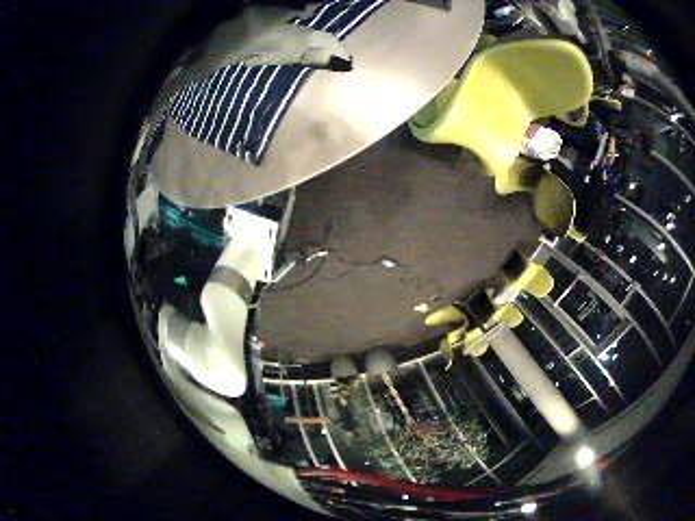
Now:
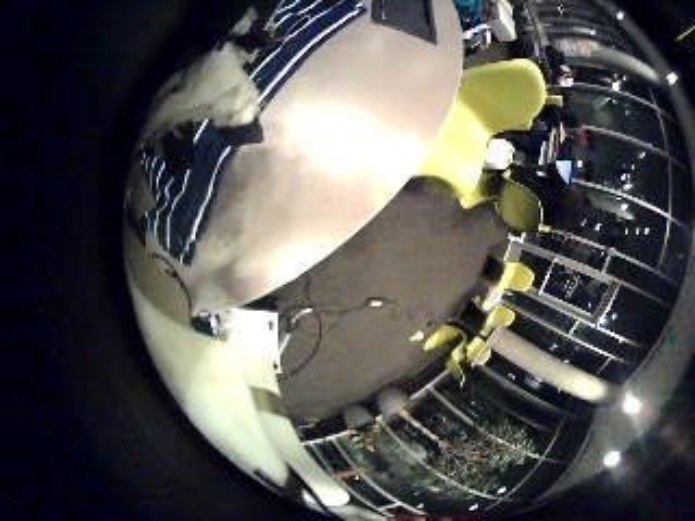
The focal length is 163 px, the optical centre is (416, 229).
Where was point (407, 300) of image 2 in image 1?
[420, 270]
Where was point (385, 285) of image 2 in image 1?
[402, 249]
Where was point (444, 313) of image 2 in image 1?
[453, 294]
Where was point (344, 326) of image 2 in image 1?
[353, 278]
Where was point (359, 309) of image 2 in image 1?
[371, 265]
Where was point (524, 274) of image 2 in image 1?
[544, 280]
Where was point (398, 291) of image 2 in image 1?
[414, 259]
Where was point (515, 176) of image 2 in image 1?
[556, 171]
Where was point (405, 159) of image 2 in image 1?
[401, 106]
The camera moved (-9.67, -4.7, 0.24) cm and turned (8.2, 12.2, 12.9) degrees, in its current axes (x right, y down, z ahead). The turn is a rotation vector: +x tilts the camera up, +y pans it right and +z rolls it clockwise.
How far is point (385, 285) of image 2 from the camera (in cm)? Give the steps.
In image 1: (402, 249)
Lens distortion: small
Corrected for the turn = (402, 249) rotated by (-8.2, -12.2, -12.9) degrees = (373, 281)
Disparity in x = 373 - 385 = -12 px
Pixels from centre = 373 - 416 = -43 px
Depth = (focal length · move right - pixels from centre · move ahead) / disparity = (163 · (-9.67) - (-43) · 0.24) / (-12) = (-1576.21 - (-10.32)) / (-12) = -1565.89 / (-12) = 130.5 cm
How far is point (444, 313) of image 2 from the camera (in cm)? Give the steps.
In image 1: (453, 294)
Lens distortion: small
Corrected for the turn = (453, 294) rotated by (-8.2, -12.2, -12.9) degrees = (436, 313)
Disparity in x = 436 - 444 = -8 px, too small to triangulate
Depth by eye ≈ 215.2 cm
